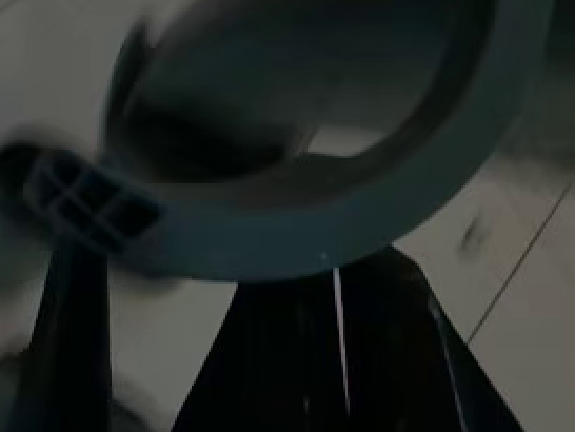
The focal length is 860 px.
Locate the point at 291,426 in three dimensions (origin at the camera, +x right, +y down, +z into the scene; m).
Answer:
(0.000, 0.017, 0.071)

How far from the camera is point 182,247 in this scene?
78 mm

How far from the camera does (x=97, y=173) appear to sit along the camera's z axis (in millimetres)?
79

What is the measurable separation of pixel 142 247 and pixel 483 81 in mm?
35

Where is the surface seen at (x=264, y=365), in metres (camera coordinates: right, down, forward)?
(-0.002, 0.013, 0.075)

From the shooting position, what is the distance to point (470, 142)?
0.262 feet

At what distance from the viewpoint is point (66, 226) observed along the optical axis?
8.3 centimetres

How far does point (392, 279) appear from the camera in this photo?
8.3 cm

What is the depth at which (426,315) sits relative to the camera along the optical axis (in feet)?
0.265

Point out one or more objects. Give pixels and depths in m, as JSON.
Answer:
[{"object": "gray curved plastic clip", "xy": [407, 192], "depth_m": 0.079}]

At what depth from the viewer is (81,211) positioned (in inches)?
3.15

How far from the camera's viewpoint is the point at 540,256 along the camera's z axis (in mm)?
1129
